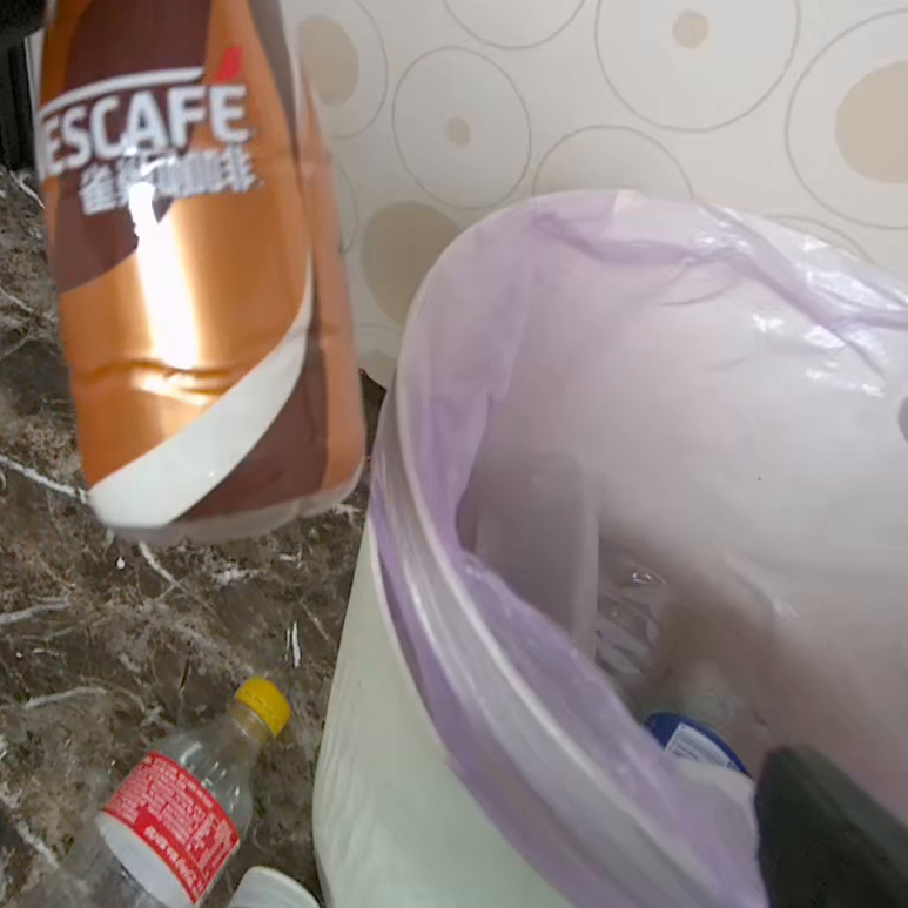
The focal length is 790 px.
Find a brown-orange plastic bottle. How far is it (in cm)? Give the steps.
Location: (190, 217)
Endpoints: (48, 234), (333, 194)
Apparent span = √((333 - 48)² + (234 - 194)²) = 288 px
True span ≈ 5.2 cm
Distance from the camera = focal length × true span / apparent span = 790 × 5.2 / 288 = 14.3 cm
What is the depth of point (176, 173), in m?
0.135
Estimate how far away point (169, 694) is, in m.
0.443
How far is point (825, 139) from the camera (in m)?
0.411
